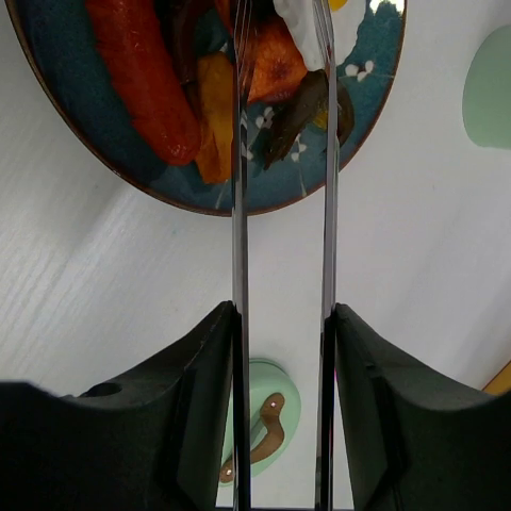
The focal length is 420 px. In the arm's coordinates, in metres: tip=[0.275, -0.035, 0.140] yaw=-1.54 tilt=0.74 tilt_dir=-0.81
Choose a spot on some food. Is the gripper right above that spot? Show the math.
Food: pixel (215, 69)
Where the gripper would land: (163, 219)
Error right in the picture ≈ 0.028 m
Error up in the picture ≈ 0.083 m
Picture right, in the arm's axes = (cos(yaw), sin(yaw)) = (cos(-1.54), sin(-1.54)) = (0.031, -1.000)
Picture up, in the arm's axes = (-sin(yaw), cos(yaw)) = (1.000, 0.031)
Move = error right × picture right + error up × picture up = 0.028 × (0.031, -1.000) + 0.083 × (1.000, 0.031) = (0.084, -0.025) m
New position = tip + move = (0.275, -0.035) + (0.084, -0.025) = (0.359, -0.060) m
Length of the move = √(0.084² + (-0.025)²) = 0.088 m
Lined up (within 0.02 m)? 0.088 ≥ 0.02, so no
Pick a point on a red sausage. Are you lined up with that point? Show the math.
Red sausage: pixel (132, 48)
Where the gripper would land: (163, 219)
Error right in the picture ≈ -0.018 m
Error up in the picture ≈ 0.090 m
Picture right, in the arm's axes = (cos(yaw), sin(yaw)) = (cos(-1.54), sin(-1.54)) = (0.031, -1.000)
Picture up, in the arm's axes = (-sin(yaw), cos(yaw)) = (1.000, 0.031)
Move = error right × picture right + error up × picture up = -0.018 × (0.031, -1.000) + 0.090 × (1.000, 0.031) = (0.089, 0.021) m
New position = tip + move = (0.275, -0.035) + (0.089, 0.021) = (0.364, -0.014) m
Length of the move = √(0.089² + 0.021²) = 0.091 m
Lined up (within 0.02 m)? 0.091 ≥ 0.02, so no
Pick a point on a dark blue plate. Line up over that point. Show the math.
Dark blue plate: pixel (53, 31)
Where the gripper would land: (163, 219)
Error right in the picture ≈ -0.045 m
Error up in the picture ≈ 0.095 m
Picture right, in the arm's axes = (cos(yaw), sin(yaw)) = (cos(-1.54), sin(-1.54)) = (0.031, -1.000)
Picture up, in the arm's axes = (-sin(yaw), cos(yaw)) = (1.000, 0.031)
Move = error right × picture right + error up × picture up = -0.045 × (0.031, -1.000) + 0.095 × (1.000, 0.031) = (0.094, 0.048) m
New position = tip + move = (0.275, -0.035) + (0.094, 0.048) = (0.369, 0.013) m
Length of the move = √(0.094² + 0.048²) = 0.106 m
Lined up before the move (within 0.02 m)? 0.106 ≥ 0.02, so no
